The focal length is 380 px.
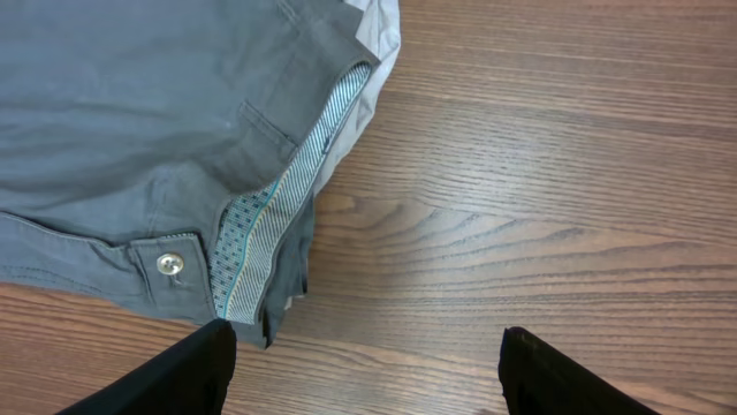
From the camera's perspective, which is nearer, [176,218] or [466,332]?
[176,218]

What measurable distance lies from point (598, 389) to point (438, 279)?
249 millimetres

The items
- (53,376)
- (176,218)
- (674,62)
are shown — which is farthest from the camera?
(53,376)

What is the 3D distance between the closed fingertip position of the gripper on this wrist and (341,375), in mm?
248

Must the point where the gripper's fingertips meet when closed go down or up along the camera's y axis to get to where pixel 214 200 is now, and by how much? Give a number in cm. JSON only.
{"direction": "up", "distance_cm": 3.8}

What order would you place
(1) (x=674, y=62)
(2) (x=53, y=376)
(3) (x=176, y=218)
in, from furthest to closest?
(2) (x=53, y=376)
(1) (x=674, y=62)
(3) (x=176, y=218)

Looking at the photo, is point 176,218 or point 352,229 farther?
point 352,229

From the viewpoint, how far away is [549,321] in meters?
0.305

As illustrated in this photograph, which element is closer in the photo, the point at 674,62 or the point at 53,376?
the point at 674,62

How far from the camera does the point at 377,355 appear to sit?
12.37 inches

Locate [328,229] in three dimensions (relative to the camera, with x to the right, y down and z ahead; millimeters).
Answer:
(-34, 18, 312)

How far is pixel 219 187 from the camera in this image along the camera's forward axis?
21.2 centimetres

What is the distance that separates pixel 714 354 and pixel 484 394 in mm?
186

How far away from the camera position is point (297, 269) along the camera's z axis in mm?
258

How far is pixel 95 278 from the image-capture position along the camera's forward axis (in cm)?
21.8

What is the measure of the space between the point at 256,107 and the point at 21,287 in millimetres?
292

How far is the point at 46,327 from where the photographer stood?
0.330m

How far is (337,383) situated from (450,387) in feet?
0.312

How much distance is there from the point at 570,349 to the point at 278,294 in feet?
0.786

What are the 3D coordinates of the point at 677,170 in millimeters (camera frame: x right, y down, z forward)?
(245, -30, 294)

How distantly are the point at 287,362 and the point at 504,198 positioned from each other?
0.749ft

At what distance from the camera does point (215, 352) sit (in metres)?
0.087

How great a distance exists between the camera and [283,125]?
0.225 meters

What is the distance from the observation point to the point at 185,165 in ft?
0.712

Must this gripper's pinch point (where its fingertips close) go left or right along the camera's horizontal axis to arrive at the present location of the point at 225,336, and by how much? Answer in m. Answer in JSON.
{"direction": "left", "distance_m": 0.035}

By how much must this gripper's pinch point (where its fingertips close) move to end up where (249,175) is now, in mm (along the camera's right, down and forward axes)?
(-72, -53, 132)

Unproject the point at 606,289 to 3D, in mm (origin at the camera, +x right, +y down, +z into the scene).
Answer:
(192, 66, 301)
